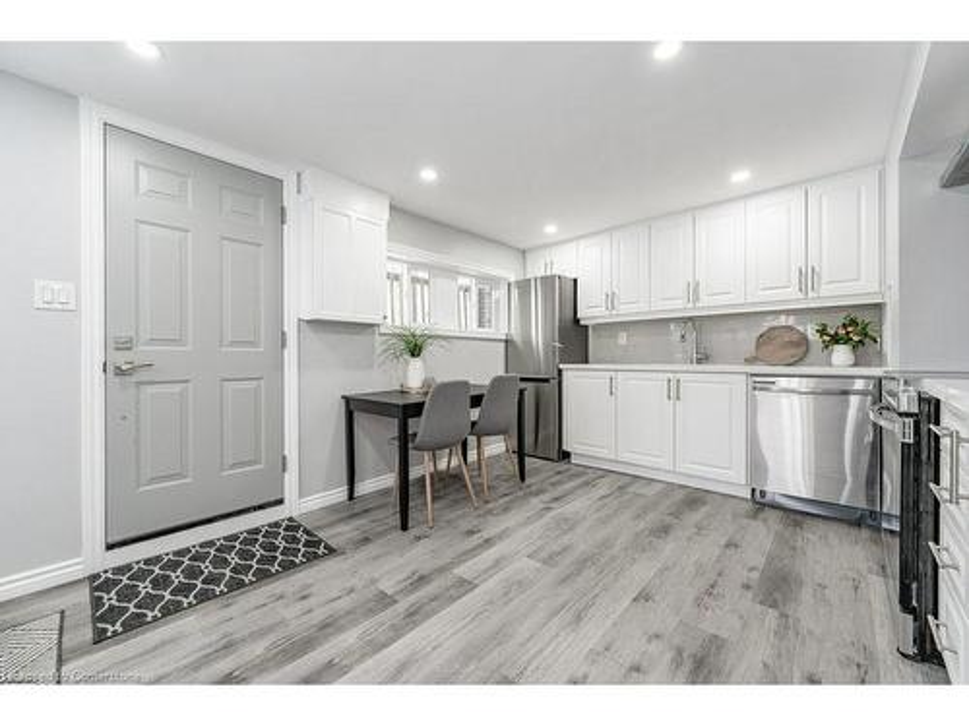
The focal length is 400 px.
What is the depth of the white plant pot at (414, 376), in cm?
293.9
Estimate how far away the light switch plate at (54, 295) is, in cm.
176.5
